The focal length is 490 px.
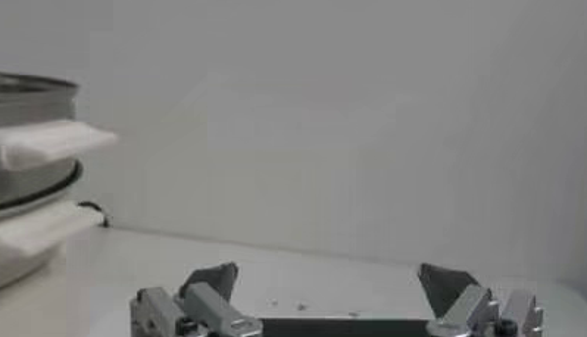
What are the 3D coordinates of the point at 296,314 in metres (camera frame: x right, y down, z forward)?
(0.003, 0.151, 0.508)

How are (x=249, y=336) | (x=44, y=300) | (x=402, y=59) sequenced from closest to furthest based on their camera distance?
(x=249, y=336), (x=44, y=300), (x=402, y=59)

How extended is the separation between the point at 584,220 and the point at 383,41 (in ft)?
1.10

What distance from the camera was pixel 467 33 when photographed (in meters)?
0.58

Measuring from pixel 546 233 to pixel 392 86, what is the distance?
271 mm

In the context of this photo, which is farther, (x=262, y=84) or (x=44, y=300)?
(x=262, y=84)

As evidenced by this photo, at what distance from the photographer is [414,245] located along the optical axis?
0.64 metres

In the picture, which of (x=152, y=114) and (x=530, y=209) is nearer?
(x=530, y=209)

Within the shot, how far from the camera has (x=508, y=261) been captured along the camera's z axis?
0.62 metres

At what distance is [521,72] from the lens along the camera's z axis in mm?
575

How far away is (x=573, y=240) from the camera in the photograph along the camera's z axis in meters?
0.60

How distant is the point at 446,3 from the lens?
0.57 meters

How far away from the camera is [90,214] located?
1.221 ft

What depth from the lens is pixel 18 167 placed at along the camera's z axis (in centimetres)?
29.3

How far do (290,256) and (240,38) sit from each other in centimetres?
29.1

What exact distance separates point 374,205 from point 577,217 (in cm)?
25.3

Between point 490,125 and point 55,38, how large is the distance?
1.924 ft

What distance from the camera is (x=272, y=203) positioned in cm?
66.2

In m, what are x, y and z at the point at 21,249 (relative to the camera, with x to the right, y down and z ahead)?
(-0.164, 0.049, 0.297)

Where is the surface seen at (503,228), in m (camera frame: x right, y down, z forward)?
(0.270, 0.077, 0.616)

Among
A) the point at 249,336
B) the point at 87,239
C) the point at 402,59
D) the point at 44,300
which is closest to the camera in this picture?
the point at 249,336

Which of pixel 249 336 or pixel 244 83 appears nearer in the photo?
pixel 249 336

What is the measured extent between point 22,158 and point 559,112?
22.18 inches
